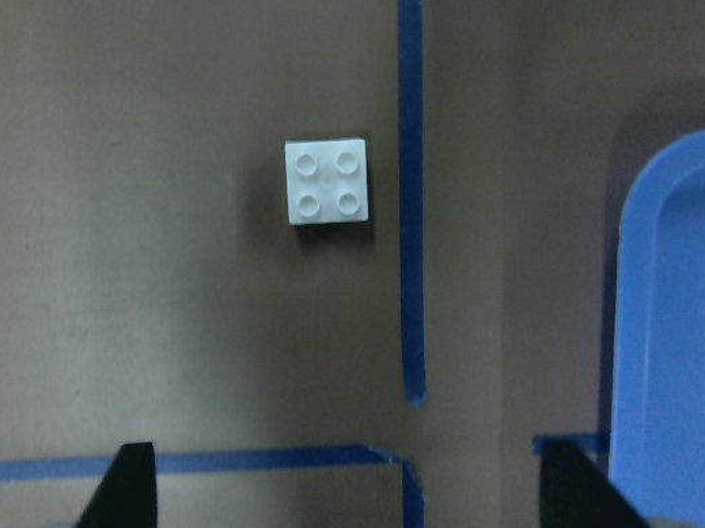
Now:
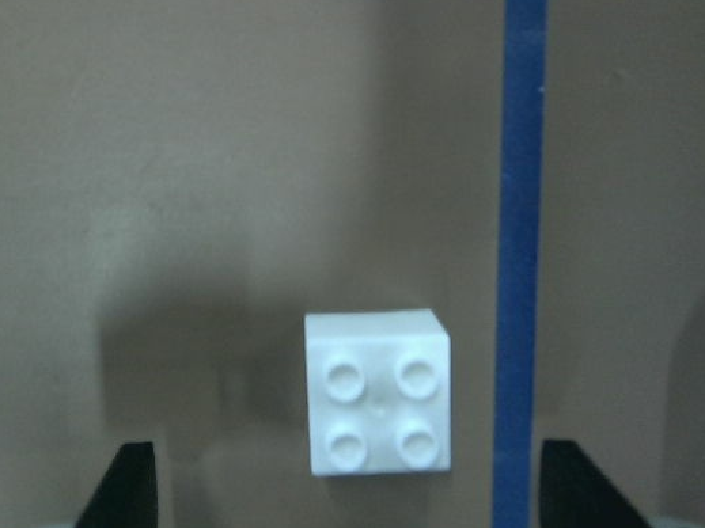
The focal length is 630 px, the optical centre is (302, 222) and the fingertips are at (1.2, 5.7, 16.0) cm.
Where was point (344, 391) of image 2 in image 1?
[306, 171]
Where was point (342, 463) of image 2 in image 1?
[306, 213]
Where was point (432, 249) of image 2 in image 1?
[358, 100]
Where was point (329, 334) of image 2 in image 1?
[297, 143]
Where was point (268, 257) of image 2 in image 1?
[262, 105]
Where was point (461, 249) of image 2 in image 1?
[375, 100]
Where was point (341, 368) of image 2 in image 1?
[304, 157]
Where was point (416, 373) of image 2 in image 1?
[346, 161]
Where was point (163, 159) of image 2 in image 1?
[200, 47]
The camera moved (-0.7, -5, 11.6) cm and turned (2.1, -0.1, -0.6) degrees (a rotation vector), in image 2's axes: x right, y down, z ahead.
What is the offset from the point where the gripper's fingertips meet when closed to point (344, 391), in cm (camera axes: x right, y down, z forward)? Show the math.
Same point in image 1: (306, 171)
Lens distortion: small
Corrected for the turn = (306, 171) rotated by (-2.1, 0.1, 0.6) degrees = (308, 194)
Disparity in y = 194 - 391 = -197 px
Pixels from centre = 194 - 222 = -28 px
Depth = (focal length * move down - pixels from centre * move ahead) / disparity = (630 * (-5) - (-28) * 11.6) / (-197) = (-3150 - (-324.8)) / (-197) = -2825.2 / (-197) = 14.3 cm
Right of the camera = (x - centre x) * depth / focal length = (344 - 302) * 14.3 / 630 = 1.0 cm
Down from the camera = (y - centre y) * depth / focal length = (391 - 222) * 14.3 / 630 = 3.8 cm
Offset = (right, down, depth) - fingertips = (1.0, 3.8, 14.3) - (1.2, 5.7, 16.0) = (-0.2, -1.9, -1.7) cm
Would the fingertips close on that exact spot? no
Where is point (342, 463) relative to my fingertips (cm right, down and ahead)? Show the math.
Same point in image 1: (306, 213)
Lens distortion: small
Corrected for the turn = (306, 213) rotated by (-2.1, 0.1, 0.6) degrees = (307, 236)
Disparity in y = 236 - 463 = -227 px
Pixels from centre = 236 - 222 = 14 px
Depth = (focal length * move down - pixels from centre * move ahead) / disparity = (630 * (-5) - 14 * 11.6) / (-227) = (-3150 - 162.4) / (-227) = -3312.4 / (-227) = 14.6 cm
Right of the camera = (x - centre x) * depth / focal length = (342 - 302) * 14.6 / 630 = 0.9 cm
Down from the camera = (y - centre y) * depth / focal length = (463 - 222) * 14.6 / 630 = 5.6 cm
Offset = (right, down, depth) - fingertips = (0.9, 5.6, 14.6) - (1.2, 5.7, 16.0) = (-0.3, -0.1, -1.4) cm
Would the fingertips close on that exact spot? yes
